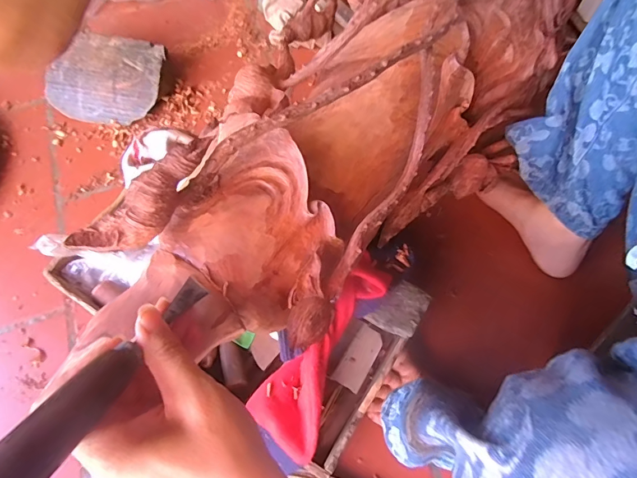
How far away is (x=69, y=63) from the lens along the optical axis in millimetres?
660

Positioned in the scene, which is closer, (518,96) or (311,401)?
(311,401)

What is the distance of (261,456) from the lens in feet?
0.68

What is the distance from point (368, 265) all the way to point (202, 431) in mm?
258

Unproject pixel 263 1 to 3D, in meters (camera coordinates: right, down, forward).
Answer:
(-0.102, -0.441, 0.744)

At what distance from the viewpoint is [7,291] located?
57.5 cm

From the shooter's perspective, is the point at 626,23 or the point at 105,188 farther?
the point at 105,188

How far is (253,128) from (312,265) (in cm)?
10.3

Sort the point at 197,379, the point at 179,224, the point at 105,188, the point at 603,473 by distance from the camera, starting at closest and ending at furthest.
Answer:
the point at 603,473, the point at 197,379, the point at 179,224, the point at 105,188

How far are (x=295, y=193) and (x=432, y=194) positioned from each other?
0.21 meters

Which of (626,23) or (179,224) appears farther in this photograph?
(626,23)

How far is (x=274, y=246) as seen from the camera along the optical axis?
0.29m

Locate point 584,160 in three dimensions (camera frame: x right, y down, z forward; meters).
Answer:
(0.304, -0.090, 0.459)

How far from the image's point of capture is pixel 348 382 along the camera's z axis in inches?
18.56

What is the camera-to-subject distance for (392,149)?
0.38 m

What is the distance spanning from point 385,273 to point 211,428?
0.882ft

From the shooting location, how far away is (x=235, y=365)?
47.4 centimetres

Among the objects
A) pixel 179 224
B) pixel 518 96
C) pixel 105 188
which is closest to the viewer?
pixel 179 224

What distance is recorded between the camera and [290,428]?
1.342 feet

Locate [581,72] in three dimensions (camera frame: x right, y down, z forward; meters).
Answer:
(0.289, -0.183, 0.440)

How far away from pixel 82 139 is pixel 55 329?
31.5cm

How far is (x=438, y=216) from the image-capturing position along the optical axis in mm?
598

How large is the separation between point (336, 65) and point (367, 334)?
301 mm
